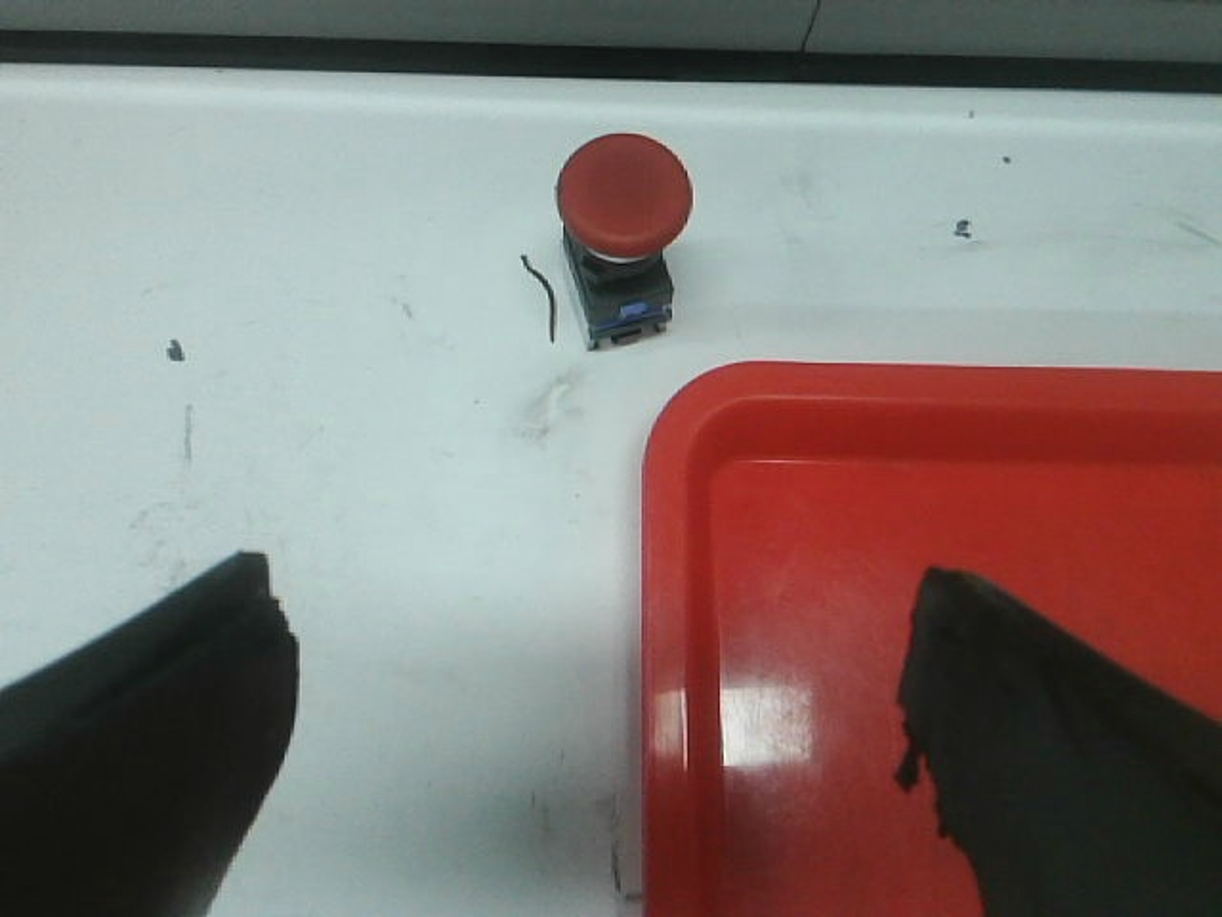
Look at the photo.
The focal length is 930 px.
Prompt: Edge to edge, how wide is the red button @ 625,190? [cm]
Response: That'd be about 3.7 cm.

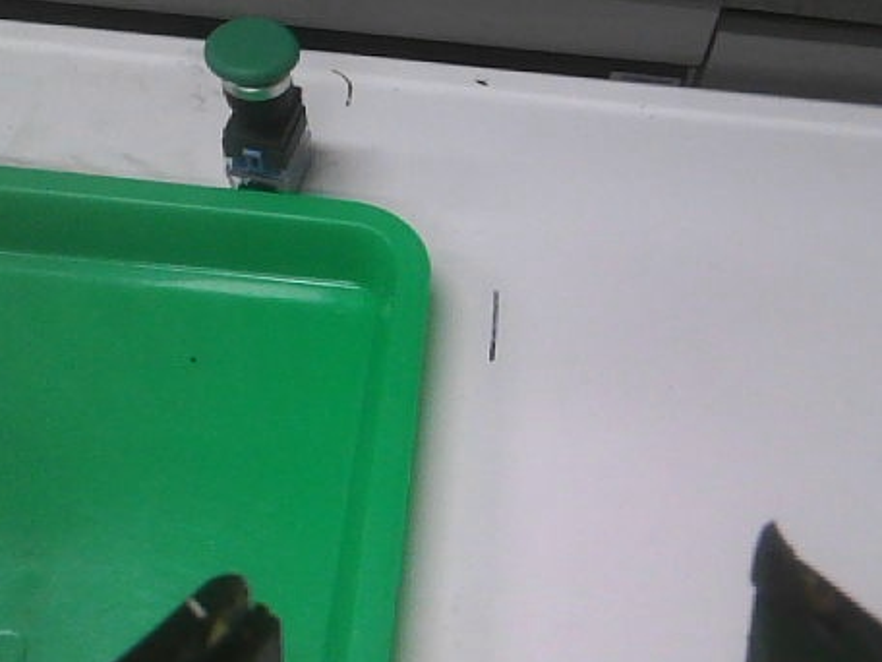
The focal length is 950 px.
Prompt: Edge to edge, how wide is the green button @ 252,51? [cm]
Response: That'd be about 3.6 cm.

